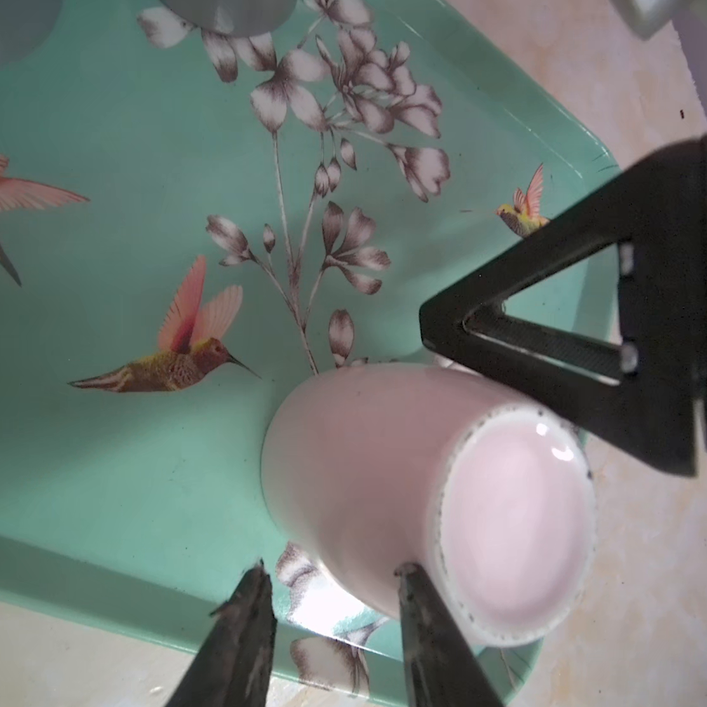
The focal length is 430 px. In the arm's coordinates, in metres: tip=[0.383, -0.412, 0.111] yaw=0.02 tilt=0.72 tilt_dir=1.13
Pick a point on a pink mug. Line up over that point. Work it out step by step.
Pink mug: at (397, 502)
Spot straight below the gripper: (247, 518)
Error right in the image ~ 0.018 m
Error up in the image ~ 0.018 m
Image right, in the arm's axes = (cos(yaw), sin(yaw)) = (cos(0.02), sin(0.02)) = (1.000, 0.020)
Image up, in the arm's axes = (-sin(yaw), cos(yaw)) = (-0.020, 1.000)
Move = error right * image right + error up * image up = 0.018 * (1.000, 0.020) + 0.018 * (-0.020, 1.000) = (0.018, 0.018) m
Target = tip + move = (0.383, -0.412) + (0.018, 0.018) = (0.401, -0.394) m
Distance to move = sqrt(0.018**2 + 0.018**2) = 0.025 m
Lined up before moving (within 0.02 m)? 0.025 >= 0.02, so no
